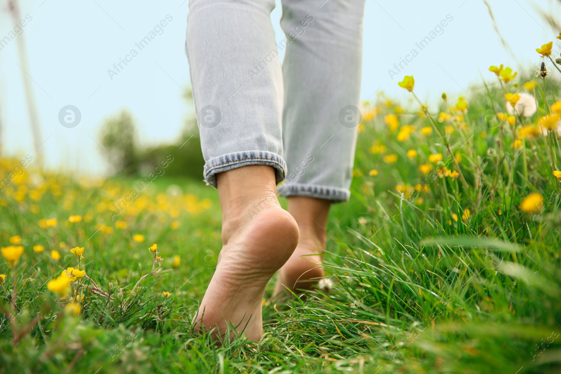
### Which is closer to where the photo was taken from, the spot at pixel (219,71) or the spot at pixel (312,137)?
the spot at pixel (219,71)

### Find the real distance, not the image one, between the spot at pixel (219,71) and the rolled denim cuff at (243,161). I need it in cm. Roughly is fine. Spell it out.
sixteen centimetres

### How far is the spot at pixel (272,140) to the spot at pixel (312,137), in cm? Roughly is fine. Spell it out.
twenty-seven centimetres

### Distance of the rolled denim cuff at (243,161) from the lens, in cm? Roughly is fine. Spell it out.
seventy-two centimetres

